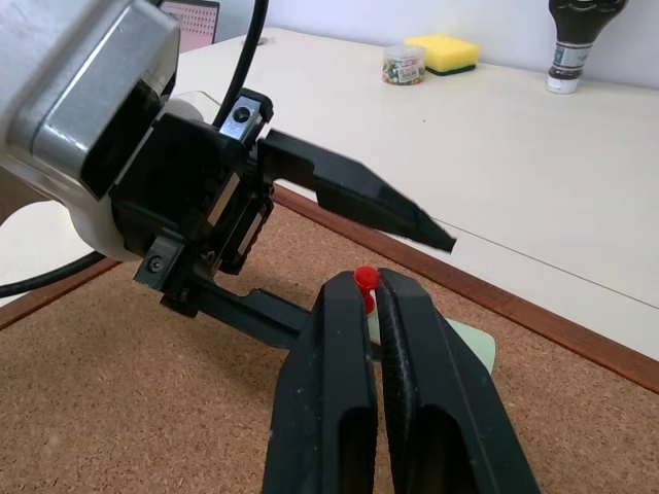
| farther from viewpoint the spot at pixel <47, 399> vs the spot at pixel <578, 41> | the spot at pixel <578, 41> |
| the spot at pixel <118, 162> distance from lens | 4.3 inches |
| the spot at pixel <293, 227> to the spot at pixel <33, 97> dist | 8.7 inches |
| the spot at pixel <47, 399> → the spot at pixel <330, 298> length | 7.6 inches |
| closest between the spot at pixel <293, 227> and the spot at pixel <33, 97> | the spot at pixel <33, 97> |
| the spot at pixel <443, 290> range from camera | 9.4 inches |
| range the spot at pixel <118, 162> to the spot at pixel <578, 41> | 21.2 inches |
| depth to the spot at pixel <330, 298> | 3.1 inches |
